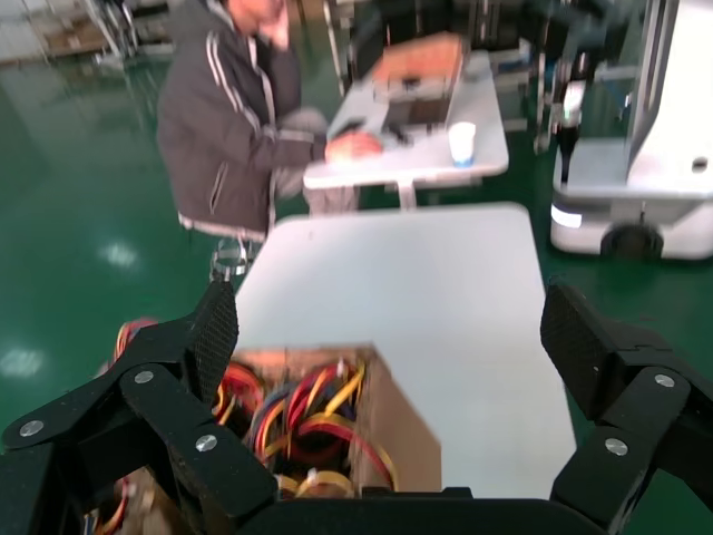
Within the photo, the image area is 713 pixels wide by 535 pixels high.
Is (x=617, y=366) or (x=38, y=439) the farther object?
(x=617, y=366)

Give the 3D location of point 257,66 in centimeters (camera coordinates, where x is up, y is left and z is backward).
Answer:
(51.8, 25.4, -125.6)

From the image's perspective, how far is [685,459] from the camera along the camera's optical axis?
0.330 feet

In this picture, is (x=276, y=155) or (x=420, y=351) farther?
(x=276, y=155)

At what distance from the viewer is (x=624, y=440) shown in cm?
8.5

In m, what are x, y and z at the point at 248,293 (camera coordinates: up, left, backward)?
(-0.043, 0.174, -0.790)

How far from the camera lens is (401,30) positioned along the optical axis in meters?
0.306

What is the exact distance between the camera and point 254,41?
4.023ft

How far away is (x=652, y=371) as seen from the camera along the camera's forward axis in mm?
105

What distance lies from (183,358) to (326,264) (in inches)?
28.76

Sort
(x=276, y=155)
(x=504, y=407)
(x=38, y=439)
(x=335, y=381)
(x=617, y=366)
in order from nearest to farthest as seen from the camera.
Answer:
(x=38, y=439), (x=617, y=366), (x=335, y=381), (x=504, y=407), (x=276, y=155)

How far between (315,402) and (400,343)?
0.351 meters

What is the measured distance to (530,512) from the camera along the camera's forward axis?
0.225ft

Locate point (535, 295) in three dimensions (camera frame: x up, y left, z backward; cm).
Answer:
(-4.7, -29.1, -78.4)

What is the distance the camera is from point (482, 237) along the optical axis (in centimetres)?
90.8

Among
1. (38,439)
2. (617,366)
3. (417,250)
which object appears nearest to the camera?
(38,439)

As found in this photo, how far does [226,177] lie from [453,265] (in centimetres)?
75.2

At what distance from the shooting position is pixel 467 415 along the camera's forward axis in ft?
2.033

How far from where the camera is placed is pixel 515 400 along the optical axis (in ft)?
2.077

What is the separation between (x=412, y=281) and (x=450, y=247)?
12.1 centimetres

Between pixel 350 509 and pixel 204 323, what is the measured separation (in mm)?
77

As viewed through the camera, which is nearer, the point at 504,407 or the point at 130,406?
the point at 130,406

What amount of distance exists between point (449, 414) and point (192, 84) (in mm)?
1010
